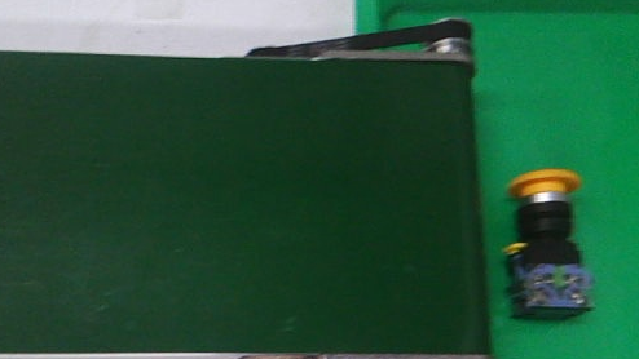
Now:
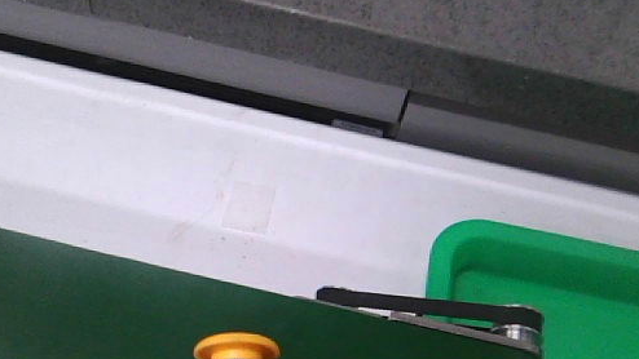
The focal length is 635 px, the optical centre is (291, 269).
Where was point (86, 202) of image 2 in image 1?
out of view
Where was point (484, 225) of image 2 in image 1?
out of view
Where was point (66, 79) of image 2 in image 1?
out of view
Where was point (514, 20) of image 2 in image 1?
out of view
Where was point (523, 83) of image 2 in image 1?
out of view
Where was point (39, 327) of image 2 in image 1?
out of view
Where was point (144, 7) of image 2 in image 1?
out of view
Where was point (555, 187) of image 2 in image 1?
out of view
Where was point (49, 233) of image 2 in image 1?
out of view
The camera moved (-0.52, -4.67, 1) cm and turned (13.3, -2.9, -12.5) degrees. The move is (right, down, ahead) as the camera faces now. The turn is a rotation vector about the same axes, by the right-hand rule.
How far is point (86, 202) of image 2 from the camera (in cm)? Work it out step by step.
Same point in image 1: out of view, so can't triangulate
Estimated depth ≈ 41.9 cm
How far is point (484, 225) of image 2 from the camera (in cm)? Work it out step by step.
Same point in image 1: out of view, so can't triangulate
Estimated depth ≈ 39.8 cm
